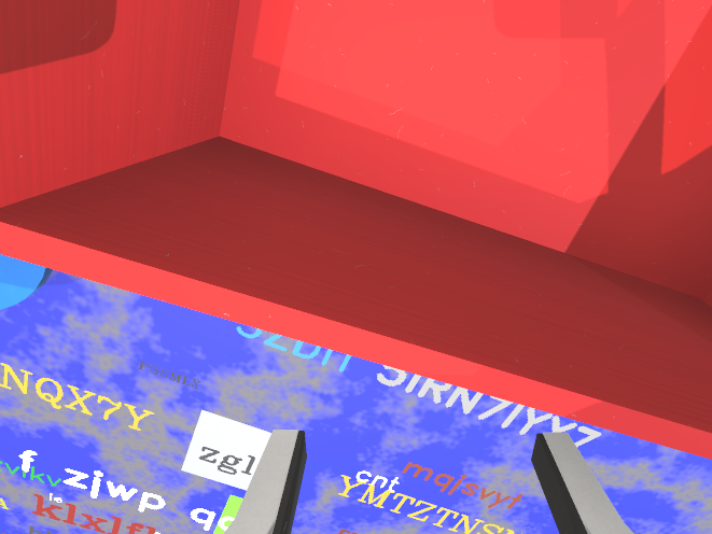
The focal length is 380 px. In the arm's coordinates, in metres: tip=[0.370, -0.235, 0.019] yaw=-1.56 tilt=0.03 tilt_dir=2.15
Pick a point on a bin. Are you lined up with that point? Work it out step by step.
Bin: pixel (419, 165)
Going straight down, the gripper lands at: (411, 308)
Error right in the picture ≈ 0.001 m
Error up in the picture ≈ 0.062 m
Picture right, in the arm's axes = (cos(yaw), sin(yaw)) = (cos(-1.56), sin(-1.56)) = (0.011, -1.000)
Picture up, in the arm's axes = (-sin(yaw), cos(yaw)) = (1.000, 0.011)
Move = error right × picture right + error up × picture up = 0.001 × (0.011, -1.000) + 0.062 × (1.000, 0.011) = (0.062, 0.000) m
Target = tip + move = (0.370, -0.235) + (0.062, 0.000) = (0.432, -0.235) m
Distance to move = √(0.062² + 0.000²) = 0.062 m
Lined up (within 0.02 m)? 0.062 ≥ 0.02, so no
